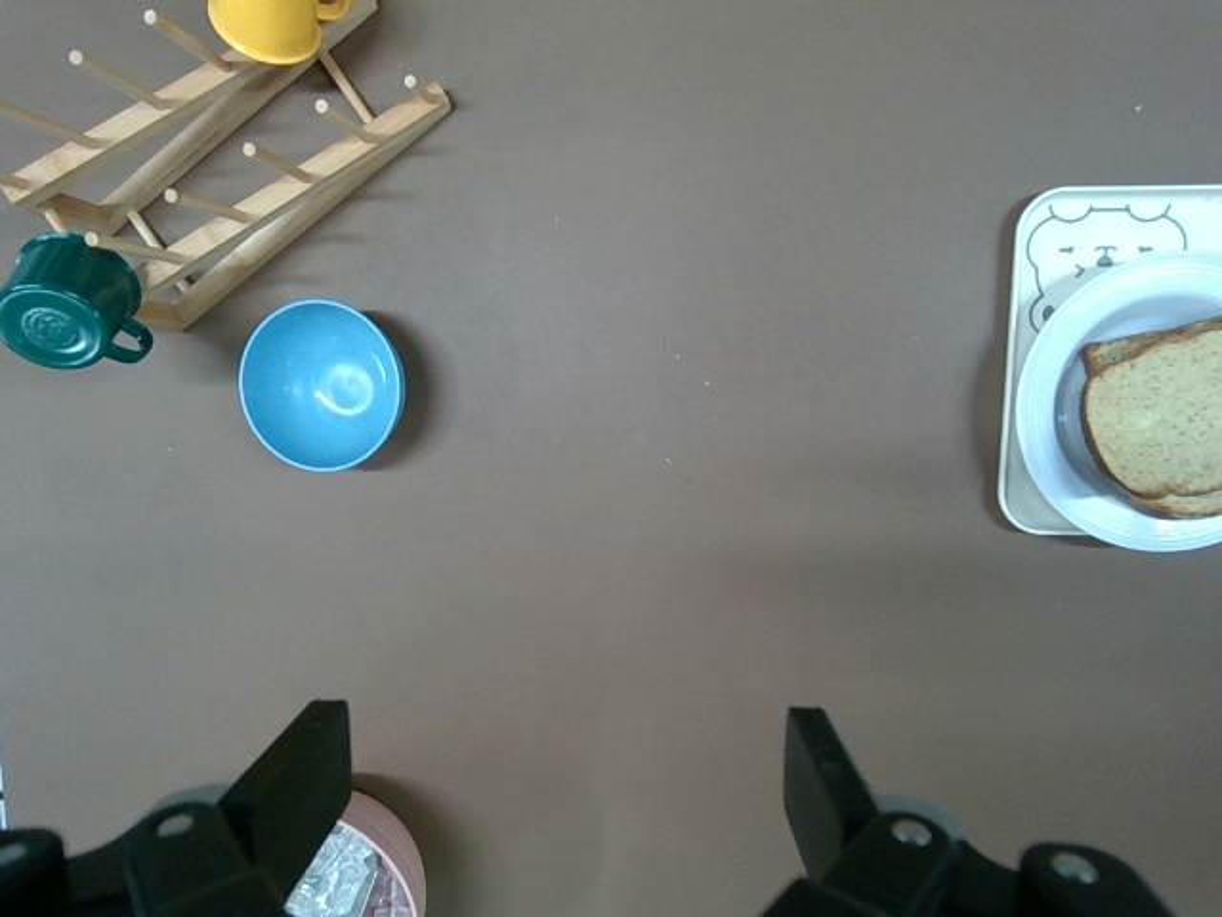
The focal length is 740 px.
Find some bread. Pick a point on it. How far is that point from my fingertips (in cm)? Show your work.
Where the fingertips would meet: pixel (570, 747), depth ≈ 16.4 cm
Bread: pixel (1152, 396), depth ≈ 52.0 cm
Forward = object depth − fingertip depth = 52.0 − 16.4 = 35.6 cm
Right of the fingertips ≈ 39.0 cm
Down from the fingertips ≈ -11.2 cm
Straight-line distance = √(forward² + right² + down²) = √(35.6² + 39.0² + (-11.2)²) = 54.0 cm
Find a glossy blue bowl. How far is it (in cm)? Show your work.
Pixel: (319, 373)
Edge pixels: (260, 325), (380, 445)
Apparent span = √((380 − 260)² + (445 − 325)²) = 170 px
Actual span ≈ 13.2 cm
Depth = focal length × actual span / apparent span = 740 × 13.2 / 170 = 57.5 cm
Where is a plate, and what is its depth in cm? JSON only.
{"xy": [1159, 291], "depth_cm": 56.1}
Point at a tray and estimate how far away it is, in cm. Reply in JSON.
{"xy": [1075, 234], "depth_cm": 56.8}
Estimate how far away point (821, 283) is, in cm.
59.1
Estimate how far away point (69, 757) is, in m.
0.70
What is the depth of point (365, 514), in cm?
64.9
